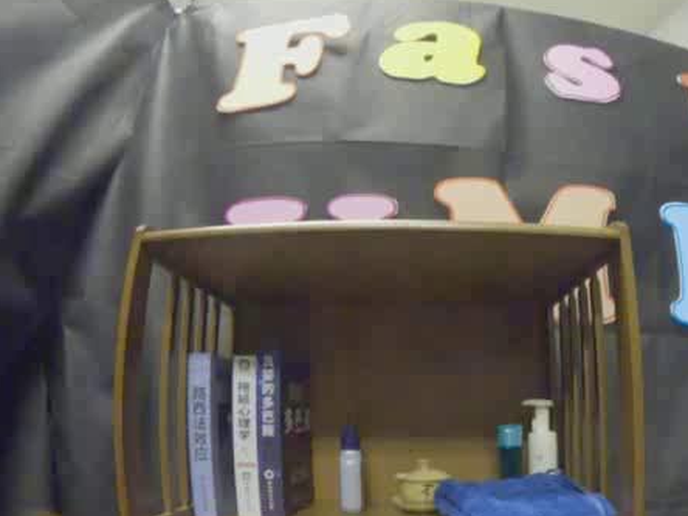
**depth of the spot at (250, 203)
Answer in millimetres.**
about 985 millimetres

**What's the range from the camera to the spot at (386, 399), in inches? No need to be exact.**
about 31 inches

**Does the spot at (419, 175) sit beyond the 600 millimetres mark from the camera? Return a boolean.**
true

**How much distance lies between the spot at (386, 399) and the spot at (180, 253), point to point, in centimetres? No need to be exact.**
about 42 centimetres

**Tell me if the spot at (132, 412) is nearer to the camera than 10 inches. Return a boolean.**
false

